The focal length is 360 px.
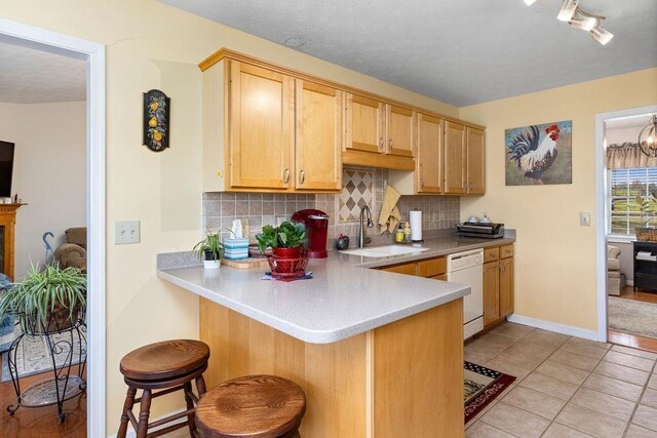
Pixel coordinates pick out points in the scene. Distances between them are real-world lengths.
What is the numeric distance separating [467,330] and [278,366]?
2097mm

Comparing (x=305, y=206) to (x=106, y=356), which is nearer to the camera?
(x=106, y=356)

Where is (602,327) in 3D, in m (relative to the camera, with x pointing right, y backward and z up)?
(2.54, -3.33, -1.01)

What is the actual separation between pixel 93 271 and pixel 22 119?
4.91 m

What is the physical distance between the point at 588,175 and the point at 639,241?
8.46ft

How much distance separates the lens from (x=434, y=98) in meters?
3.93

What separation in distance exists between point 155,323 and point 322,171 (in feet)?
4.50

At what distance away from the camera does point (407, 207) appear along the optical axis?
3674mm

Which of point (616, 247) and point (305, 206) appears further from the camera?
point (616, 247)

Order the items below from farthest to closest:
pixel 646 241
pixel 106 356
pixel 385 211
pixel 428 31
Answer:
pixel 646 241 > pixel 385 211 > pixel 428 31 > pixel 106 356

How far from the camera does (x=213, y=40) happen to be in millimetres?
2244

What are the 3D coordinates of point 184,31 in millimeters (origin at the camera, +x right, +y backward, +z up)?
(-855, -2125, 1114)

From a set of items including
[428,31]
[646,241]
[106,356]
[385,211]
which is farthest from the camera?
[646,241]

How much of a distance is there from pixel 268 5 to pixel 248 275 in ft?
5.04

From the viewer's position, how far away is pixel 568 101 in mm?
3490

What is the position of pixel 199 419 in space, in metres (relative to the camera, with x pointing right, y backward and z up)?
(-0.42, -1.16, -0.65)

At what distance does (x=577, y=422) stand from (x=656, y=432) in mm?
386

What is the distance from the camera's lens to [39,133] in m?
5.32

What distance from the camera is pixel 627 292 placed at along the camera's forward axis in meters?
5.07

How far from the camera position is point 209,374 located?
213 centimetres

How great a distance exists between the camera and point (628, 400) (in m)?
2.33

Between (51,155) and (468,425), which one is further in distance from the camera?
(51,155)

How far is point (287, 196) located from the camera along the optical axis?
2654mm
